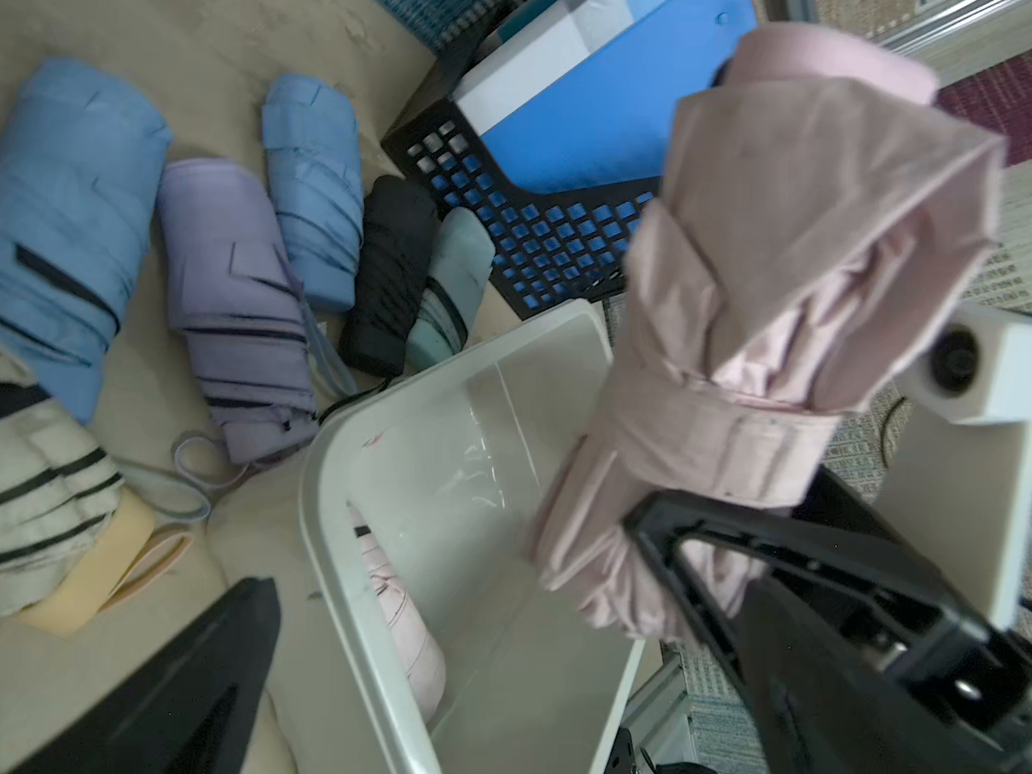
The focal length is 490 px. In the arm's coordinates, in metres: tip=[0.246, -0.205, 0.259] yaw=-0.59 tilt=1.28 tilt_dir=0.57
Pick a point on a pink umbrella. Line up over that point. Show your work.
Pink umbrella: pixel (817, 233)
Where the gripper would land: (84, 650)
Error right in the image ≈ 0.015 m
Error up in the image ≈ 0.063 m
Image right, in the arm's axes = (cos(yaw), sin(yaw)) = (cos(-0.59), sin(-0.59)) = (0.831, -0.556)
Image up, in the arm's axes = (-sin(yaw), cos(yaw)) = (0.556, 0.831)
Move = error right × image right + error up × image up = 0.015 × (0.831, -0.556) + 0.063 × (0.556, 0.831) = (0.047, 0.044) m
Target = tip + move = (0.246, -0.205) + (0.047, 0.044) = (0.293, -0.161) m
Length of the move = √(0.047² + 0.044²) = 0.064 m
Lined up before the move (within 0.02 m)? 0.064 ≥ 0.02, so no
